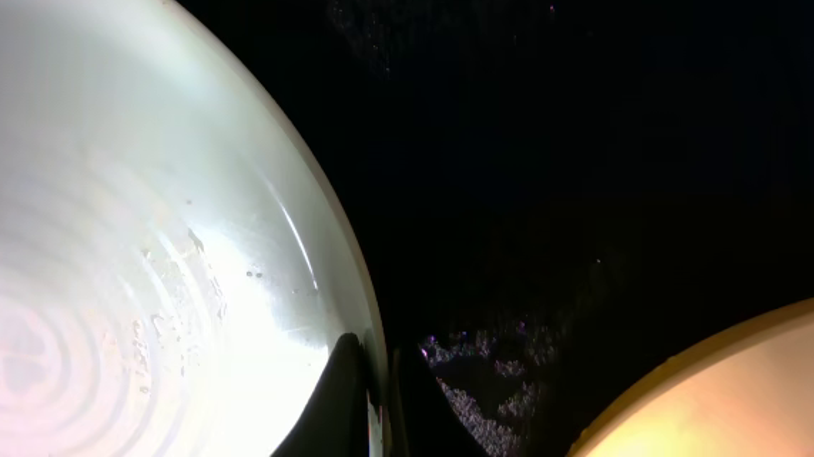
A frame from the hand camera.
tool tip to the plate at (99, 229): 6 cm
